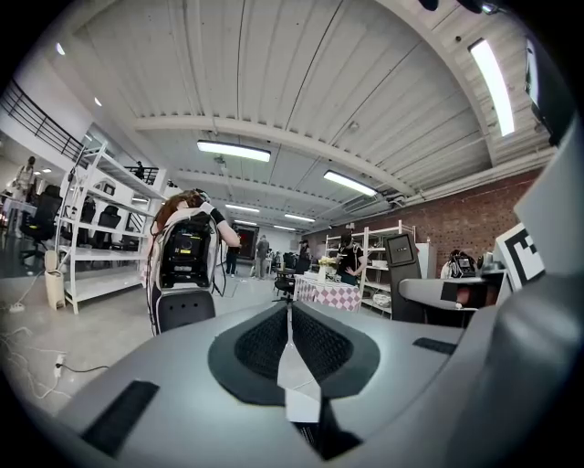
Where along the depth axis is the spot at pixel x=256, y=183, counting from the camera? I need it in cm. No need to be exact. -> The spot at pixel x=256, y=183 sits about 373cm away.
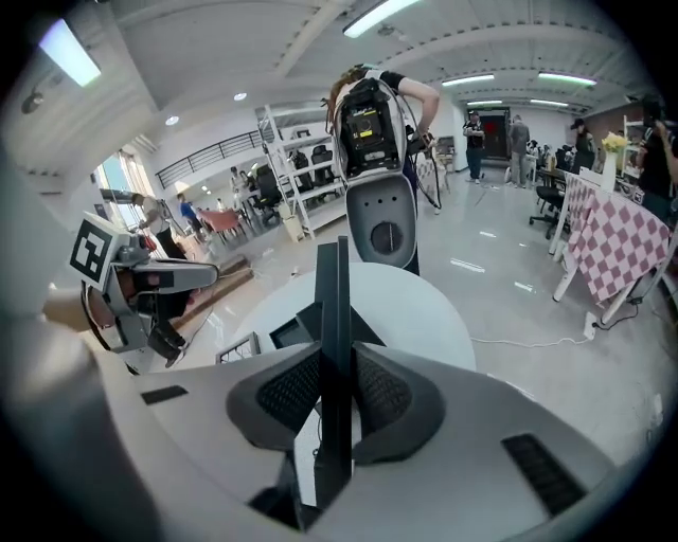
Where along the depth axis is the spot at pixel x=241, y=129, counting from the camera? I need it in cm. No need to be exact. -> The spot at pixel x=241, y=129 sits about 536cm away.
